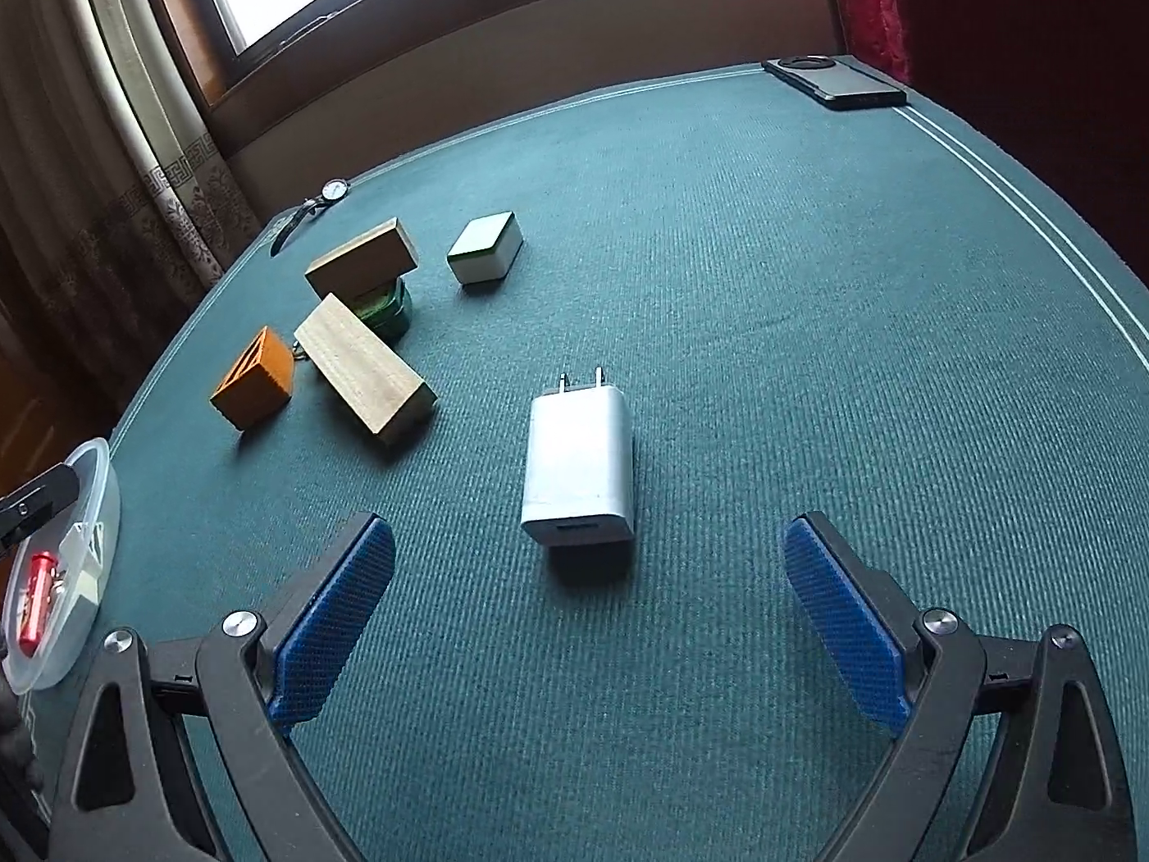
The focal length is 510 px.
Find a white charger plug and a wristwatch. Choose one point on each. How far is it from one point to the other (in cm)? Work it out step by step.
White charger plug: at (578, 465), depth ≈ 13.9 cm
Wristwatch: at (307, 210), depth ≈ 47.5 cm
Gap across the image ≈ 37.4 cm
Depth gap = 47.5 - 13.9 = 33.6 cm
Distance = √(gap across the image² + depth gap²) = √(37.4² + 33.6²) = 50.3 cm
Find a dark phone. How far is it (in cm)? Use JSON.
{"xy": [836, 83], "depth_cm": 33.8}
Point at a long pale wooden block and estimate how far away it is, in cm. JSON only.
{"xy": [365, 374], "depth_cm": 20.2}
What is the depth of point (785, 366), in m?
0.170
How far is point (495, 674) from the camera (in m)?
0.122
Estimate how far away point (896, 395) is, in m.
0.147
